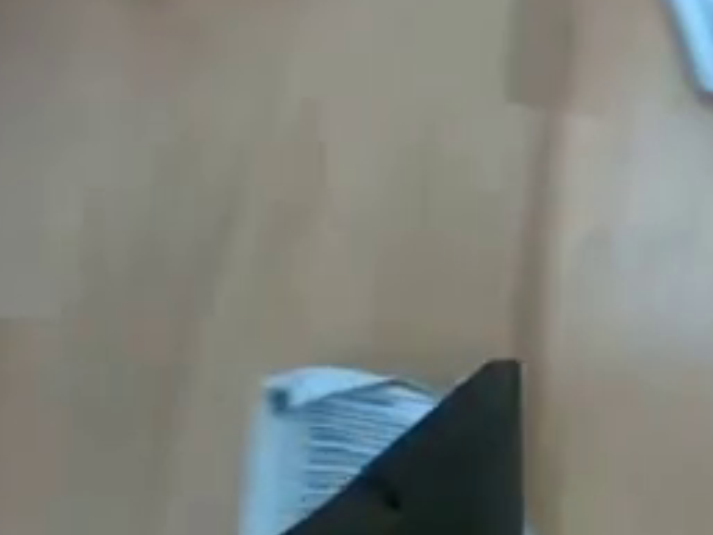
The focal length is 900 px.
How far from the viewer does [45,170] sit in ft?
0.526

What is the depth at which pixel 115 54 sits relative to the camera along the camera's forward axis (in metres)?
0.159

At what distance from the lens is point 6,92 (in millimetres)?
162

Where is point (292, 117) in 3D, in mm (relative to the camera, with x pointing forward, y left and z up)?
(154, 10, 25)

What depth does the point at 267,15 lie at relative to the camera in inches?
6.13

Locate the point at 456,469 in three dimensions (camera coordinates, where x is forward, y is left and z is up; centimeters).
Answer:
(7.8, -0.9, -1.8)

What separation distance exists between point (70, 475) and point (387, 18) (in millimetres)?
90

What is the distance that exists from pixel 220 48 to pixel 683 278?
0.086 metres

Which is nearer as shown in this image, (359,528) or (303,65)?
(359,528)

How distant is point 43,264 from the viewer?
0.160 meters

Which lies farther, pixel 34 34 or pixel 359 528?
pixel 34 34

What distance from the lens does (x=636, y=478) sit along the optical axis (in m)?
0.144

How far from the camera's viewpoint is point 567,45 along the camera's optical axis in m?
0.148

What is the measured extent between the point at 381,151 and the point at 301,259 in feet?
0.073

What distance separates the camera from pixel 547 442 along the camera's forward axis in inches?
5.75

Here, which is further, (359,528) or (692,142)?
(692,142)

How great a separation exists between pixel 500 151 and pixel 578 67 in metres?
0.019

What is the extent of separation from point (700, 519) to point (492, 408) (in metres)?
0.071

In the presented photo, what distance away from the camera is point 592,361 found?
14.5 centimetres

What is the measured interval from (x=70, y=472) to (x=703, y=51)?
0.407 ft

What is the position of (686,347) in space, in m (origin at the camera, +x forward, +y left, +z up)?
(0.143, -0.055, -0.014)
